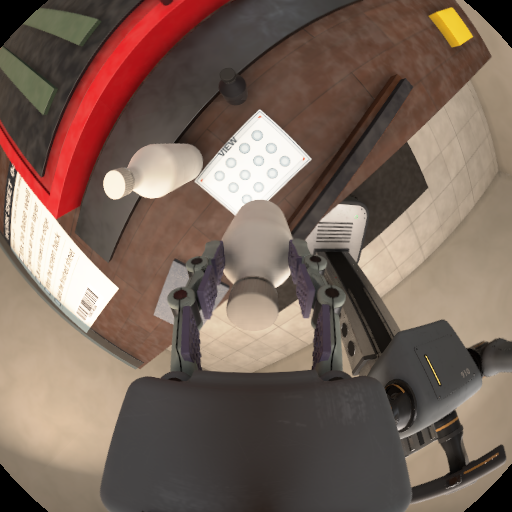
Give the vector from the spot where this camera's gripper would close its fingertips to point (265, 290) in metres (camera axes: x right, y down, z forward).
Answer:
(0.005, 0.013, -0.033)

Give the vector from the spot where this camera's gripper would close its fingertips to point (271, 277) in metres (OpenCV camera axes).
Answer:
(0.010, 0.009, -0.006)

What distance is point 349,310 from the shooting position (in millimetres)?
675

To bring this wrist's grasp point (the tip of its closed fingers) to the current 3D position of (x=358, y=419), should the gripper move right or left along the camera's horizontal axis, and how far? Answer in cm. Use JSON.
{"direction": "right", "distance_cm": 2.4}

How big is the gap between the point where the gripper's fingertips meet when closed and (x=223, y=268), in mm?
27

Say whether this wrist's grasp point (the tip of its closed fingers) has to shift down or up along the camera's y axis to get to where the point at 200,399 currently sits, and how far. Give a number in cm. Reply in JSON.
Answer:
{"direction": "down", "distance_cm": 3.0}

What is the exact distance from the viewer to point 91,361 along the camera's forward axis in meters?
1.279

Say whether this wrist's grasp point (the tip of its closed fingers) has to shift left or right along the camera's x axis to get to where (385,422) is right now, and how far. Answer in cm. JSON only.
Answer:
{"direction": "right", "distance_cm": 3.2}

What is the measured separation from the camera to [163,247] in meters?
0.515

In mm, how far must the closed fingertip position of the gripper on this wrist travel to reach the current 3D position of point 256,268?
9

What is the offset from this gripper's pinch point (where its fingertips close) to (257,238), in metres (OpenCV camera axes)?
(0.001, -0.019, 0.007)

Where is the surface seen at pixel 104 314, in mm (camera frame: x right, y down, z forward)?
(-684, 264, 687)

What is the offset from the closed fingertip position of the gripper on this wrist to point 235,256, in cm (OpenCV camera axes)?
(-1.5, -0.5, 0.5)

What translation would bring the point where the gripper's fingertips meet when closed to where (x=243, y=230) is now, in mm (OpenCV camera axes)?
(-10, -26, 14)

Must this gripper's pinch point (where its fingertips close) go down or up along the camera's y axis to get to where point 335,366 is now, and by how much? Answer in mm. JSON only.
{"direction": "down", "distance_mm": 38}

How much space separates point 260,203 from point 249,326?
15.2cm

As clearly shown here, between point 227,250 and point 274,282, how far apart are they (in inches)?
1.77

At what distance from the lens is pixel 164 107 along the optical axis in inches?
12.33

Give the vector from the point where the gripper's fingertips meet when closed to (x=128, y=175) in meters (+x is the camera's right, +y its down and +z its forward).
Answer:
(-0.148, -0.099, 0.044)

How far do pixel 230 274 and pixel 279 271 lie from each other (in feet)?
0.121
